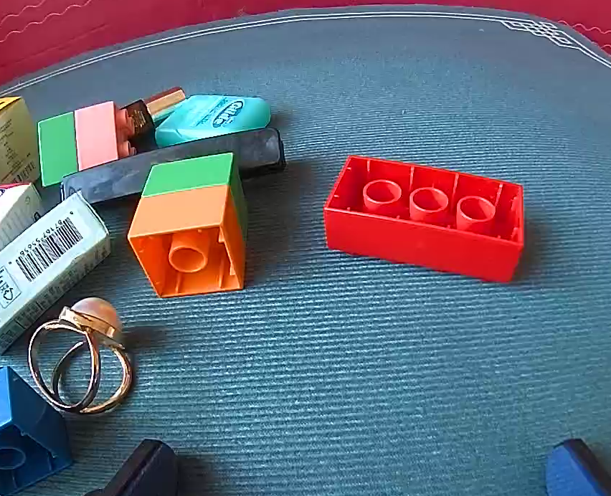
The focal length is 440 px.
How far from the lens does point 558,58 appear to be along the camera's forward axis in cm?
31.2

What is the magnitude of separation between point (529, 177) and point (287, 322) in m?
0.129

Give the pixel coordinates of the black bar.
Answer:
(203,152)

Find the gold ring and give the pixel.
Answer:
(82, 358)

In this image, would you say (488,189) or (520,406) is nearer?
(520,406)

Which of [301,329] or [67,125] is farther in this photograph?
[67,125]

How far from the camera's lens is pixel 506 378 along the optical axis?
0.114 meters

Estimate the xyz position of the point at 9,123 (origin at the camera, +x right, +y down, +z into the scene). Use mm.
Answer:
(-158, -73, 191)

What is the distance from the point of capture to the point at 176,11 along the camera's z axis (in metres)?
0.466

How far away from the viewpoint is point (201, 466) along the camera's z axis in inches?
4.16

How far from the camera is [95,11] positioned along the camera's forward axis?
44.8 cm

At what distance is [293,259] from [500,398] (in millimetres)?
84

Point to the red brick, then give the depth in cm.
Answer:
(424,218), 13.8 cm

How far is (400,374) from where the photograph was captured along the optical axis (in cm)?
12.0

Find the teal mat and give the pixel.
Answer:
[441,99]

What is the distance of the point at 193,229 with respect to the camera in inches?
5.07

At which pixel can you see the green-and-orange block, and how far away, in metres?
[190, 229], 0.129 metres

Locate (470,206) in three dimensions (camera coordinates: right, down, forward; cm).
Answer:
(5.5, -1.5, 14.0)

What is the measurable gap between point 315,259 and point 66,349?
96 millimetres

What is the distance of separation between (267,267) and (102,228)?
6.4cm

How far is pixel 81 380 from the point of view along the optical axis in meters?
0.129

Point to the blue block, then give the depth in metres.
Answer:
(0,438), 0.089 metres

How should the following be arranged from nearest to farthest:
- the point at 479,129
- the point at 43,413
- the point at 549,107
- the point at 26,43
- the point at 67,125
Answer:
the point at 43,413
the point at 67,125
the point at 479,129
the point at 549,107
the point at 26,43
